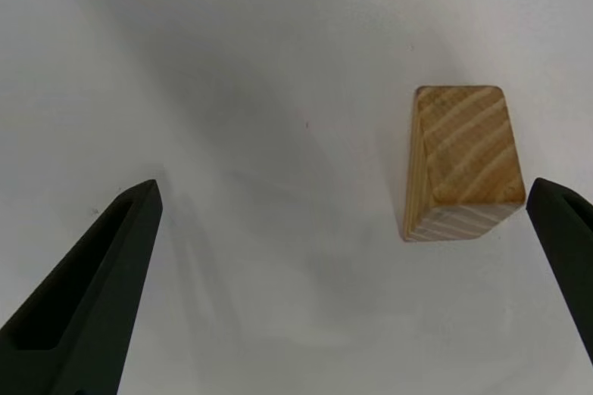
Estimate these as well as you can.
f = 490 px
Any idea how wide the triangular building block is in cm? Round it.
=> ~3 centimeters
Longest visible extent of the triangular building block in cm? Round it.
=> ~5 centimeters
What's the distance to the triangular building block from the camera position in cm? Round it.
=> ~13 centimeters
